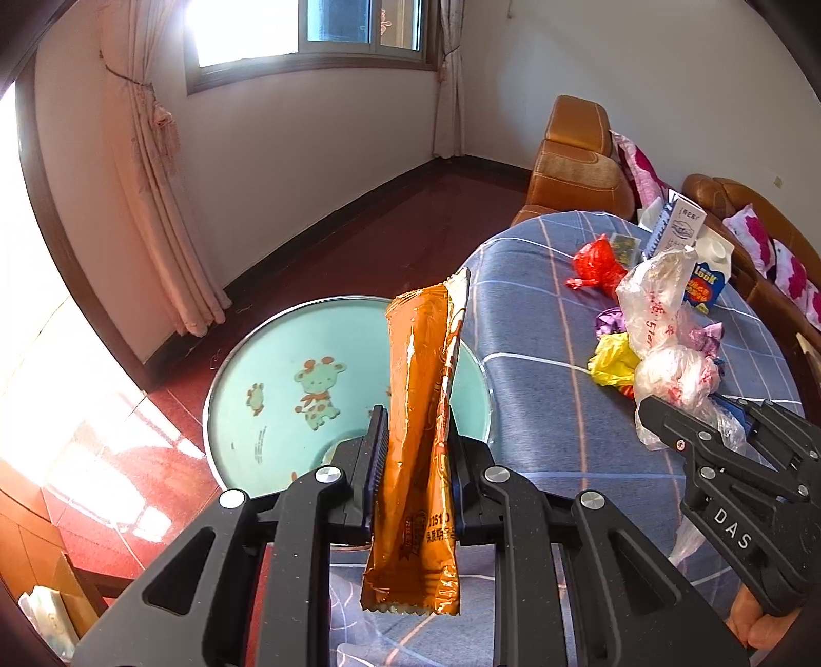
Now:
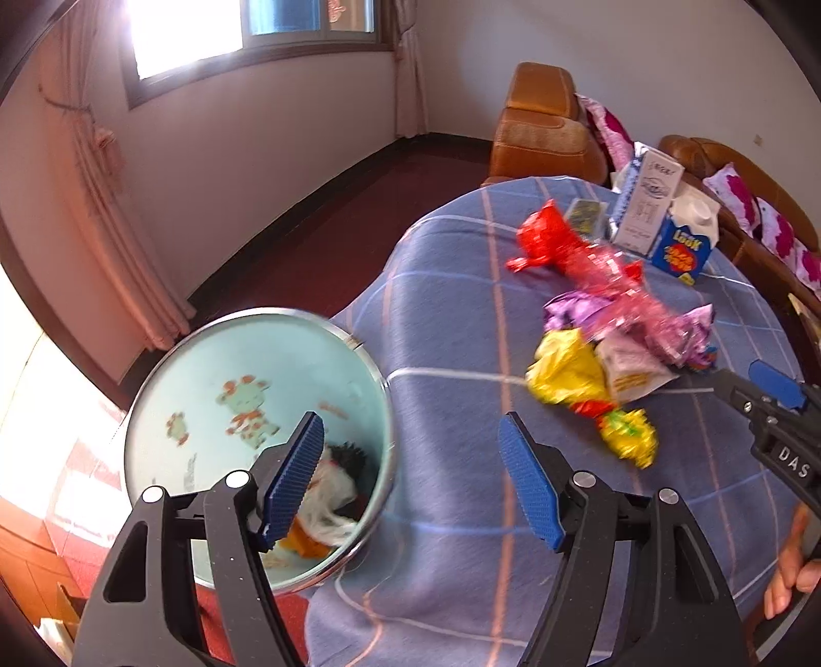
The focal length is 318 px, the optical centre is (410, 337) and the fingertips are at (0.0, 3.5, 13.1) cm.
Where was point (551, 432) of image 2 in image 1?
[606, 408]
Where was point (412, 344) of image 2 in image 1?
[501, 335]
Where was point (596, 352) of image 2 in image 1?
[639, 351]
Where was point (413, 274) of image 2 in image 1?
[495, 282]
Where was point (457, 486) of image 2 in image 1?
[545, 441]
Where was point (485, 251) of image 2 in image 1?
[548, 270]
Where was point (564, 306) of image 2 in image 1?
[612, 317]
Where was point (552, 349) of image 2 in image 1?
[608, 345]
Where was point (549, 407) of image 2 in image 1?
[605, 389]
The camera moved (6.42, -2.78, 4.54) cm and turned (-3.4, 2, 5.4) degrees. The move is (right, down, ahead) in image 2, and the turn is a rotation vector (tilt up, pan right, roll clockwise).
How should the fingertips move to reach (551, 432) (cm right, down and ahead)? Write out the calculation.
In image 1: (606, 408)
Lens distortion: large, but it has little effect on this depth
Without the rotation = (606, 408) rotated by (3.4, -2, -5.4) degrees = (594, 370)
Shift in y = 370 − 432 = -62 px
Pixels from centre = 370 − 337 = 33 px
Depth = (focal length × move down − pixels from centre × move ahead) ÷ shift = (318 × (-2.78) − 33 × 4.54) ÷ (-62) = (-884.04 − 149.82) ÷ (-62) = -1033.86 ÷ (-62) = 16.7 cm
Right of the camera ≈ 8.2 cm
Down from the camera ≈ 5.6 cm
Offset = (right, down, depth) − fingertips = (8.2, 5.6, 16.7) − (0.0, 3.5, 13.1) = (8.2, 2.1, 3.6) cm
Between the fingers? no
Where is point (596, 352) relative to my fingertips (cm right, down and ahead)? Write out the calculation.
In image 1: (639, 351)
Lens distortion: too large to triangulate
Depth by eye ≈ 17.2 cm
Right of the camera ≈ 11.5 cm
Down from the camera ≈ 0.9 cm
Offset = (right, down, depth) − fingertips = (11.5, 0.9, 17.2) − (0.0, 3.5, 13.1) = (11.5, -2.6, 4.1) cm
Between the fingers? no
